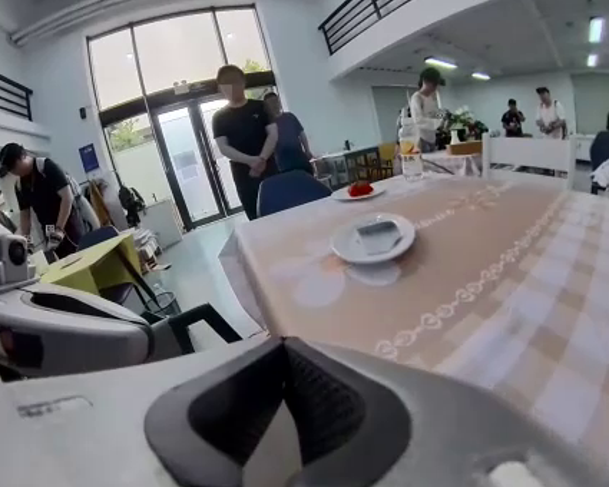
Q: Point x=434, y=324 is less than 0.27 ft from camera, true? Answer in JSON.
A: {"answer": false}
Q: Depth reading at point x=293, y=294? [feet] Answer in JSON.
A: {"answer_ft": 0.8}
Q: Compute the norm of the vector from point x=264, y=63 to point x=434, y=324. [feet] Answer in JSON.
A: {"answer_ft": 16.6}
Q: Depth reading at point x=151, y=136? [feet] Answer in JSON.
A: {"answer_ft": 10.3}
Q: What's the range from the camera to point x=356, y=55? [feet] Answer in JSON.
A: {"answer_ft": 10.5}
Q: Taking 4 ft as the threshold, is point x=440, y=189 beyond it from the camera? Answer in JSON.
A: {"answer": false}
